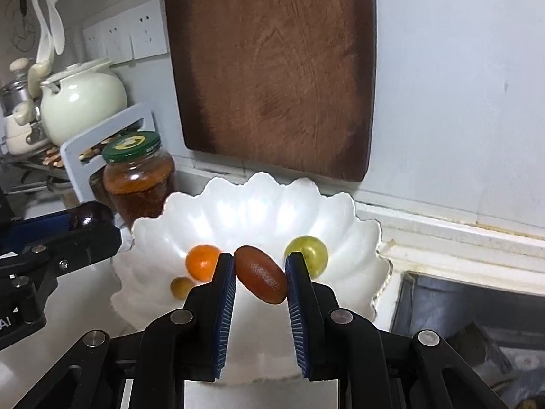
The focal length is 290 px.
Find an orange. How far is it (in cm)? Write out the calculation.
Position in the image: (202, 262)
Edge pixels: (194, 280), (207, 244)
Apparent size = √((207 − 194)² + (280 − 244)²) = 38 px
Physical size ≈ 4.3 cm
Depth = focal length × physical size / apparent size = 290 × 4.3 / 38 = 32.8 cm
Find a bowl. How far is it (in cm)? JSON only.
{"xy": [351, 217], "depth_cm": 32.7}
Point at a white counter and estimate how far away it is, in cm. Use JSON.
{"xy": [81, 293], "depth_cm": 31.6}
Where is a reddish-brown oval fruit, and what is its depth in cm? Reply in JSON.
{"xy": [261, 281], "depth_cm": 11.0}
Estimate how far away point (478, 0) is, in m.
0.181
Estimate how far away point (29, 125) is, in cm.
41.5
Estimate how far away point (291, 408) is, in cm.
19.4
